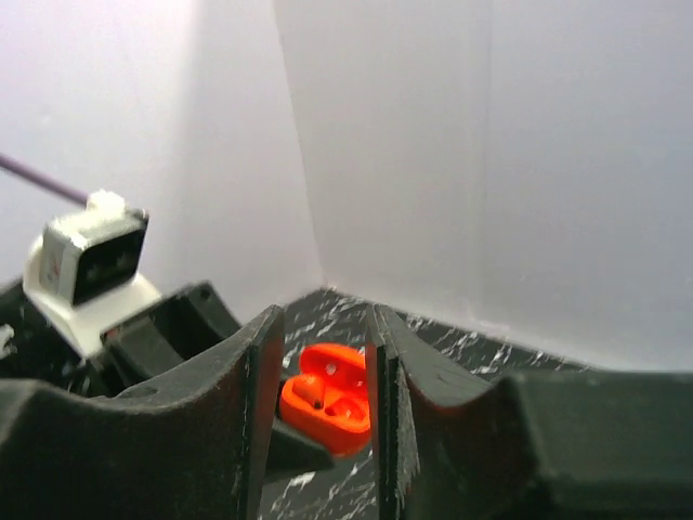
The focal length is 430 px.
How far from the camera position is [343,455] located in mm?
205

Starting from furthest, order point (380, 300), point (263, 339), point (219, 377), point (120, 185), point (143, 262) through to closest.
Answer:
point (380, 300) > point (143, 262) > point (120, 185) > point (263, 339) > point (219, 377)

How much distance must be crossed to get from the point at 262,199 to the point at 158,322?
2.090 ft

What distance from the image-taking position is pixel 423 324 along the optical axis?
2.391 ft

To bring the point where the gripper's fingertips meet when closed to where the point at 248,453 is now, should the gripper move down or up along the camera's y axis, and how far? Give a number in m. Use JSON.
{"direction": "down", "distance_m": 0.024}

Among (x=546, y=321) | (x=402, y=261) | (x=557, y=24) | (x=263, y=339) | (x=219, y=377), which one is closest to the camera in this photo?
(x=219, y=377)

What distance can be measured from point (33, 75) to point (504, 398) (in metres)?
0.74

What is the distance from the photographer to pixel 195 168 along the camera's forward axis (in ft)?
2.44

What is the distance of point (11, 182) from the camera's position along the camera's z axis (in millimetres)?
572

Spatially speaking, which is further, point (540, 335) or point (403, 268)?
point (403, 268)

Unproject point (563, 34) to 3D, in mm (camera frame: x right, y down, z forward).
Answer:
(255, -271, 496)

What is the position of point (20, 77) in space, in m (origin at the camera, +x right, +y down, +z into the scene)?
(-0.436, -0.249, 0.562)

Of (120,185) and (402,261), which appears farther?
(402,261)

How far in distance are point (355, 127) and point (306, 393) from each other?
0.64 m

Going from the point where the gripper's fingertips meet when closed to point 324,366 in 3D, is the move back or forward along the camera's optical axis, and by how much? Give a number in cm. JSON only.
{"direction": "forward", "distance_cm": 6.9}

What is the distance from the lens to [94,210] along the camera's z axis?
218mm

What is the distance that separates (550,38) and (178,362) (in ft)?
1.79

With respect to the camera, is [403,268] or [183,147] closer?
[183,147]

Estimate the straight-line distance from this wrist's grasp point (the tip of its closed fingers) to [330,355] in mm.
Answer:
73

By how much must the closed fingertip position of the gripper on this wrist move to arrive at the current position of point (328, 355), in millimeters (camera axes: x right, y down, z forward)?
(-1, 30, 67)

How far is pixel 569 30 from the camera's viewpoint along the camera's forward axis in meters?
0.49

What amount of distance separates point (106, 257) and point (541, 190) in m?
0.54

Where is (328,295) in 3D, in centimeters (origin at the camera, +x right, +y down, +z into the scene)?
(-4.0, 6.6, 90.6)

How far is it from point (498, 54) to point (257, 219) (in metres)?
0.51

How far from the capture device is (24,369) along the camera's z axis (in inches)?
9.42

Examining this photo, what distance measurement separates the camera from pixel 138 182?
683mm

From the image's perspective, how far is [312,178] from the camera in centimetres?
89.6
